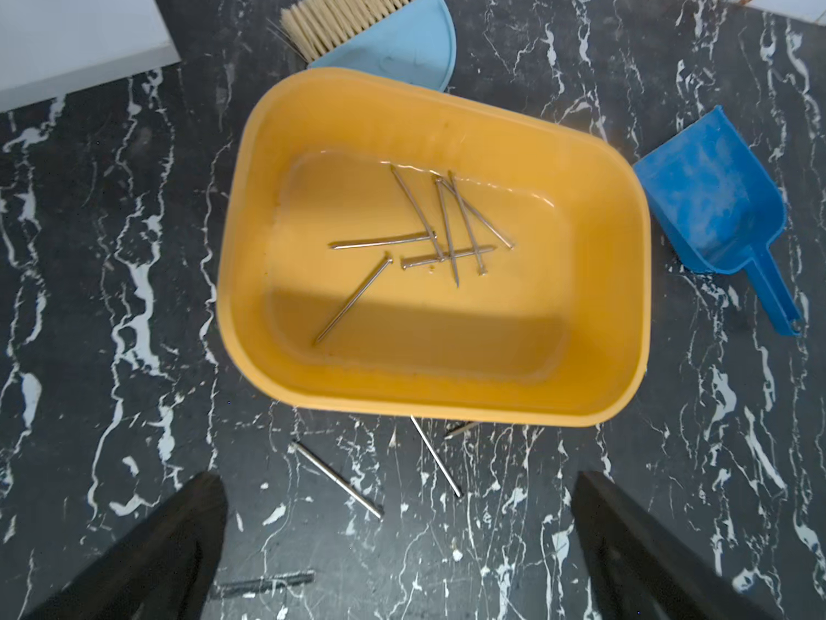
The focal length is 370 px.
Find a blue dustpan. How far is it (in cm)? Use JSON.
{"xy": [715, 199], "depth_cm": 32.5}
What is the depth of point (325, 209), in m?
0.243
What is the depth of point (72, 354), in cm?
20.7
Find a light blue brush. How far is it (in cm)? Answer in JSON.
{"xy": [370, 23], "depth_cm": 26.0}
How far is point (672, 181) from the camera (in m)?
0.313
